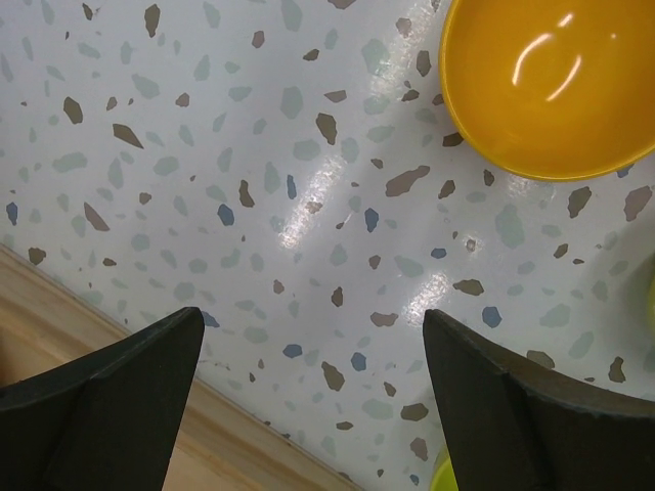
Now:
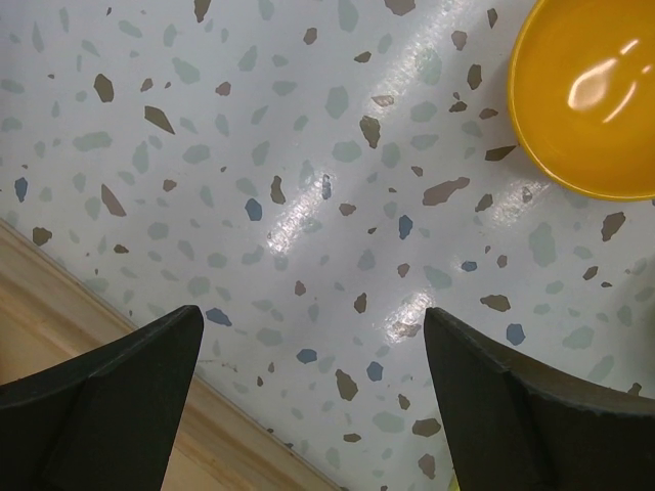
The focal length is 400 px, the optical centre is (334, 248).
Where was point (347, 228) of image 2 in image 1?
[316, 225]
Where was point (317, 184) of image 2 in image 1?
[282, 185]
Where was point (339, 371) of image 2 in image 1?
[324, 364]
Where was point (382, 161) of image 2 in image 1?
[341, 156]
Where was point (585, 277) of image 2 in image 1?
[556, 255]
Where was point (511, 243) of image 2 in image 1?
[478, 227]
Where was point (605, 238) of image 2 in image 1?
[572, 215]
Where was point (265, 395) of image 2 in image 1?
[258, 390]
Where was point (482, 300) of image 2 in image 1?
[455, 285]
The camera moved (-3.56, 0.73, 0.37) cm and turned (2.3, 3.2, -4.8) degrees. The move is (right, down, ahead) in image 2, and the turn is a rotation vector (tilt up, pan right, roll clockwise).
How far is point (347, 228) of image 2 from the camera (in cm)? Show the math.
Same point in image 1: (316, 225)
Lens distortion: small
Corrected for the turn = (316, 225) rotated by (-2.3, -3.2, 4.8) degrees = (295, 239)
Disparity in x = 295 - 347 = -52 px
Pixels from centre = 295 - 334 = -39 px
Depth = (focal length * move right - pixels from centre * move ahead) / disparity = (400 * (-3.56) - (-39) * 0.37) / (-52) = (-1424 - (-14.43)) / (-52) = -1409.57 / (-52) = 27.1 cm
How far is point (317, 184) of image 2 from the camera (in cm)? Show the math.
Same point in image 1: (282, 185)
Lens distortion: small
Corrected for the turn = (282, 185) rotated by (-2.3, -3.2, 4.8) degrees = (264, 196)
Disparity in x = 264 - 317 = -53 px
Pixels from centre = 264 - 334 = -70 px
Depth = (focal length * move right - pixels from centre * move ahead) / disparity = (400 * (-3.56) - (-70) * 0.37) / (-53) = (-1424 - (-25.9)) / (-53) = -1398.1 / (-53) = 26.4 cm
